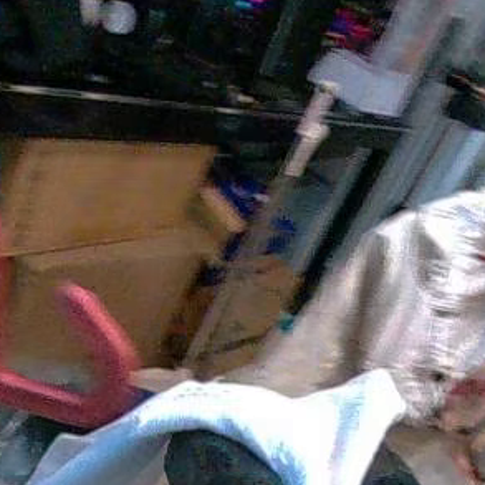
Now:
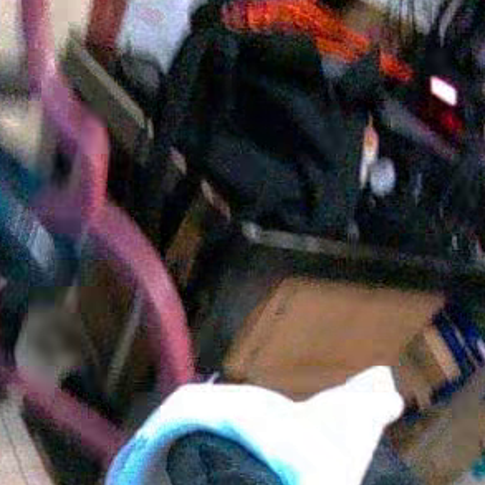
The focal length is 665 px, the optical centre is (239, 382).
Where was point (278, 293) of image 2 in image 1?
[28, 158]
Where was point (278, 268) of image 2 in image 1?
[15, 127]
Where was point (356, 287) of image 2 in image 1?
[114, 143]
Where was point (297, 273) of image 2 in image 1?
[44, 133]
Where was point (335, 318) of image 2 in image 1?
[100, 182]
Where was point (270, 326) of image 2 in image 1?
[29, 199]
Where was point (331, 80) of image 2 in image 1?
out of view
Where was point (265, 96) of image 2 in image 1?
out of view
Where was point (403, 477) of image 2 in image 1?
on the gripper
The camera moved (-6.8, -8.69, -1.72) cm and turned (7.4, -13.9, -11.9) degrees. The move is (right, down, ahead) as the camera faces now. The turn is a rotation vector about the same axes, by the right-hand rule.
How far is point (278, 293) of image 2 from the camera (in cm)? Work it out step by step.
Same point in image 1: (28, 158)
Lens distortion: small
Without the rotation = (28, 158) rotated by (-7.4, 13.9, 11.9) degrees = (237, 237)
Parallax in y = 237 − 293 = -56 px
Pixels from centre = 237 − 382 = -145 px
Depth = (focal length × move down − pixels from centre × move ahead) / parallax = (665 × (-8.69) − (-145) × (-1.72)) / (-56) = (-5778.85 − 249.4) / (-56) = -6028.25 / (-56) = 107.6 cm
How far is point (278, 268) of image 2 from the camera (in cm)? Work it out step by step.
Same point in image 1: (15, 127)
Lens distortion: small
Without the rotation = (15, 127) rotated by (-7.4, 13.9, 11.9) degrees = (232, 208)
Parallax in y = 208 − 268 = -60 px
Pixels from centre = 208 − 382 = -174 px
Depth = (focal length × move down − pixels from centre × move ahead) / parallax = (665 × (-8.69) − (-174) × (-1.72)) / (-60) = (-5778.85 − 299.28) / (-60) = -6078.13 / (-60) = 101.3 cm
